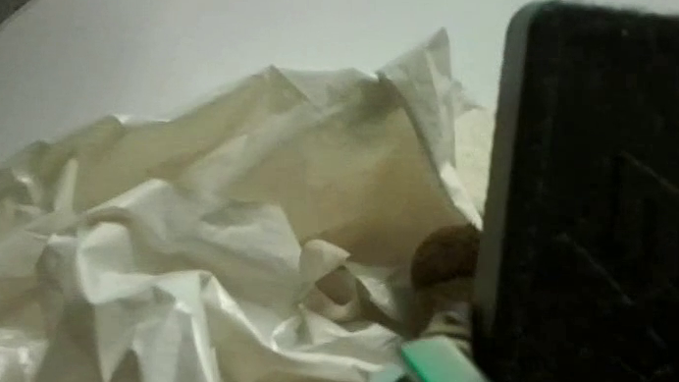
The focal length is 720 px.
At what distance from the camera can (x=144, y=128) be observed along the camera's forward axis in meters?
0.238

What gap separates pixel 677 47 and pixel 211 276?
14.7 centimetres

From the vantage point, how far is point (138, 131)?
0.783 ft

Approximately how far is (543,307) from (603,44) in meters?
0.046

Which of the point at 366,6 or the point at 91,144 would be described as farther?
the point at 366,6

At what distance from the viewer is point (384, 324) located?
0.731 feet

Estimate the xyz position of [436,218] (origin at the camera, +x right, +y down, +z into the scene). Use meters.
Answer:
(0.029, 0.008, 0.213)

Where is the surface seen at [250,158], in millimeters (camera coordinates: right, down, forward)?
(-26, -9, 222)

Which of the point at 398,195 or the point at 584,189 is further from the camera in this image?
the point at 398,195

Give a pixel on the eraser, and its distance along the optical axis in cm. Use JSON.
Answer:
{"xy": [645, 209], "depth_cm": 11.8}

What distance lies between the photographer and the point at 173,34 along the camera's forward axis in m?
0.300

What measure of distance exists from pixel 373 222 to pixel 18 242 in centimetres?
10.4

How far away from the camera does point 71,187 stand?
239mm

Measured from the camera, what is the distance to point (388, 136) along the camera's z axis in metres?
0.208

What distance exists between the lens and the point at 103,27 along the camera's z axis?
11.91 inches

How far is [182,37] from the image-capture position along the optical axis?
0.299m

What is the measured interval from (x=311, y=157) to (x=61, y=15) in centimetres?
14.5

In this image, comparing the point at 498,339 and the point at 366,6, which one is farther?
the point at 366,6
